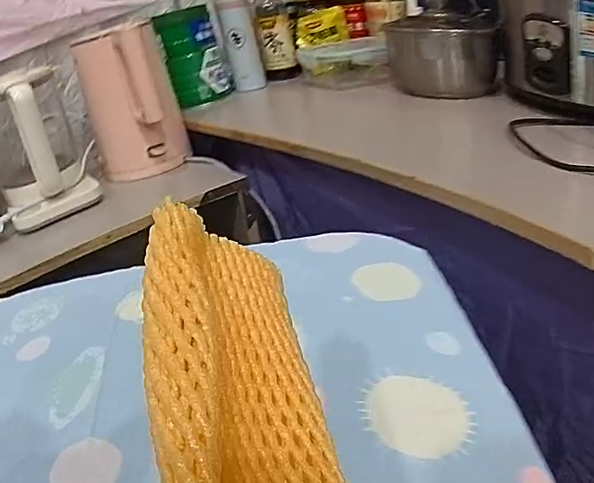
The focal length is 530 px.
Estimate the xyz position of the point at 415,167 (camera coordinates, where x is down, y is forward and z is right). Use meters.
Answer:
(-0.079, 0.538, 0.121)

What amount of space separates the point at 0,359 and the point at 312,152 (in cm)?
41.4

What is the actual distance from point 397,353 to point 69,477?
0.709ft

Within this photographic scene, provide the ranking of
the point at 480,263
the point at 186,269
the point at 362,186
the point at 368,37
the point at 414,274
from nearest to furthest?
the point at 186,269
the point at 414,274
the point at 480,263
the point at 362,186
the point at 368,37

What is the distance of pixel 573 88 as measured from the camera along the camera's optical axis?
63.0 cm

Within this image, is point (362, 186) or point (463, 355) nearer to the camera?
point (463, 355)

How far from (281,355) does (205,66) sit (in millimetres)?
851

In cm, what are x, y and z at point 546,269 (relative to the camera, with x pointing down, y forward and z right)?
(1.4, 49.7, 24.9)

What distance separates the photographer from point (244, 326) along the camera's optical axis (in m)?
0.160

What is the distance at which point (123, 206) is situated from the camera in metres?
0.723

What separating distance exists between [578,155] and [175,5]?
80.2cm

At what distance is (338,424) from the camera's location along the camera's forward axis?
284mm

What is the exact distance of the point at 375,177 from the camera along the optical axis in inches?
21.95

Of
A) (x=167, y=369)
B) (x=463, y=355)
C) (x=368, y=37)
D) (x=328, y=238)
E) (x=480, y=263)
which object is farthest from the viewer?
(x=368, y=37)

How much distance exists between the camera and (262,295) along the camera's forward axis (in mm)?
173

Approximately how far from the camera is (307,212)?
2.651 feet

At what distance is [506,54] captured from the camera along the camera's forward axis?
71.0 centimetres

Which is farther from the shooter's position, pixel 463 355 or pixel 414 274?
pixel 414 274

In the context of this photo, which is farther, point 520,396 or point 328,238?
point 520,396

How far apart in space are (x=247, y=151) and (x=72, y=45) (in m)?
0.328

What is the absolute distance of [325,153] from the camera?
0.614 m

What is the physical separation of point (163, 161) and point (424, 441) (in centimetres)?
64.8

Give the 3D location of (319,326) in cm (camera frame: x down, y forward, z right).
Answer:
(5.7, 36.2, 1.6)
